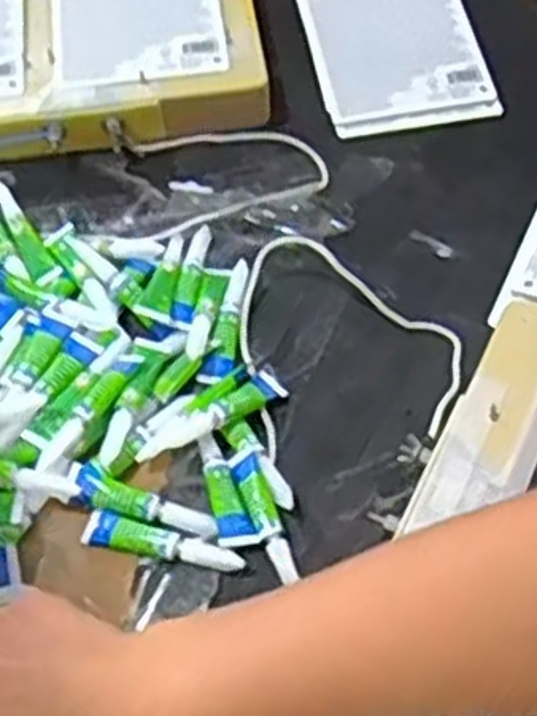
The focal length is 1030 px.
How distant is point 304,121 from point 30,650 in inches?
16.14

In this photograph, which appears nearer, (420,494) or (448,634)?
(448,634)

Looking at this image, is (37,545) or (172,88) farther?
(172,88)

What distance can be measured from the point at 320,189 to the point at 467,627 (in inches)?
14.46

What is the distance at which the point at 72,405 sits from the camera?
550 mm

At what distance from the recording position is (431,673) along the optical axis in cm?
34.7

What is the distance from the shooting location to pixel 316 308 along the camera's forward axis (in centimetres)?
60.9

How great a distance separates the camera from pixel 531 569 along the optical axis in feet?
1.084

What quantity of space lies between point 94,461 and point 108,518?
3.1 cm

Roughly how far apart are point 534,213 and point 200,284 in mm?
221

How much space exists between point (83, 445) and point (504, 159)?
338mm

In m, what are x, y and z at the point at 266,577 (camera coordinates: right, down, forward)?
(-0.001, 0.109, 0.515)

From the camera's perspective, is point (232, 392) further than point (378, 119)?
No

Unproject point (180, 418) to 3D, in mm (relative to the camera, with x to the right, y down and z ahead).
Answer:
(-47, 32, 547)

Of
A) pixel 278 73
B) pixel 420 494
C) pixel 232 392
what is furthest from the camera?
pixel 278 73

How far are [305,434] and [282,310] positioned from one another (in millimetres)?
89

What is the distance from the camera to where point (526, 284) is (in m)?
0.598

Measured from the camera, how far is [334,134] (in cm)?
68.8

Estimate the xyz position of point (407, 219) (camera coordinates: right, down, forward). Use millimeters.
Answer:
(87, -87, 638)

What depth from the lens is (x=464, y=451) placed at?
1.676 feet

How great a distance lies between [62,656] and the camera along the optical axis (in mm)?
405

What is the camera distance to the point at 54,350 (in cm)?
56.7

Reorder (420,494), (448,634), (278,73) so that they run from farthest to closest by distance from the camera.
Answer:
(278,73)
(420,494)
(448,634)
